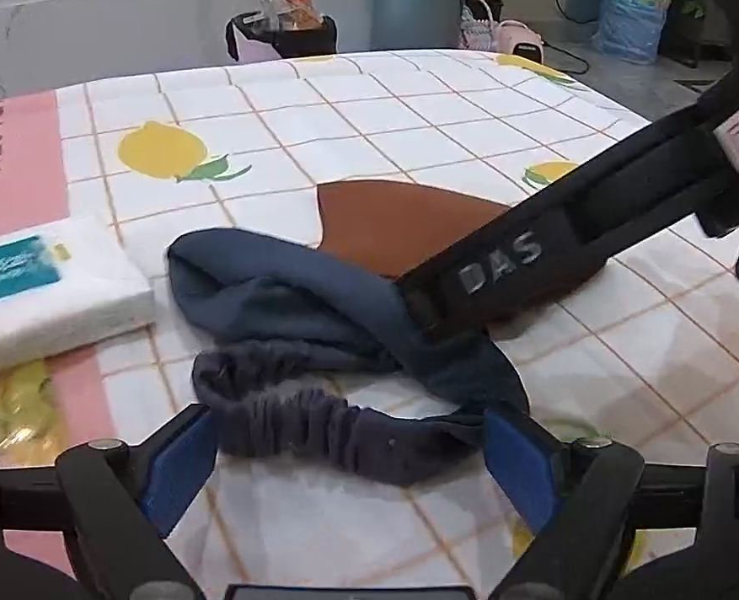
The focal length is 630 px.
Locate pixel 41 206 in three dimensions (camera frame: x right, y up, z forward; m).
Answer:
(-0.155, 0.043, 0.268)

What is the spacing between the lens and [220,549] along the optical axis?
0.15m

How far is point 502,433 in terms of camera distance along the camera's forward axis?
12.8cm

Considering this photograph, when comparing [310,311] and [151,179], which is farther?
[151,179]

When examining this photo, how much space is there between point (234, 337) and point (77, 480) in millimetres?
113

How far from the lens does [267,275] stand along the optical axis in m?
0.20

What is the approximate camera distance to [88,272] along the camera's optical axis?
0.20 meters

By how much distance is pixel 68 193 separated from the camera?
0.28 m

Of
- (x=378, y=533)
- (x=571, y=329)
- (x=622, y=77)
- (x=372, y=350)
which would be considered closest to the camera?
(x=378, y=533)

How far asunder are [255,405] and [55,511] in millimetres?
87

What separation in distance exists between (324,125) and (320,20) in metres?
1.05

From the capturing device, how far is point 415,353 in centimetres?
18.6

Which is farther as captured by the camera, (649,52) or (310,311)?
(649,52)

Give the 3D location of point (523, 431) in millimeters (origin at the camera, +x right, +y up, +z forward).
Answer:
(30, -26, 120)

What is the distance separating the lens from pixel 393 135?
356mm

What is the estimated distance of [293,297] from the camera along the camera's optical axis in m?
0.20

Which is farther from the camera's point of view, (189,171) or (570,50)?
(570,50)

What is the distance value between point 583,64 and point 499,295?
2.17 m

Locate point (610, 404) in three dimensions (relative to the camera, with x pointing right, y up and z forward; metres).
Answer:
(0.080, -0.035, 0.198)

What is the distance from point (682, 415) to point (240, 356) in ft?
0.48

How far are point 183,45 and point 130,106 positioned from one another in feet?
3.98

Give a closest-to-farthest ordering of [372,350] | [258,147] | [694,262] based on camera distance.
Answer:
1. [372,350]
2. [694,262]
3. [258,147]

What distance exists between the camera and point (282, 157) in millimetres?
321
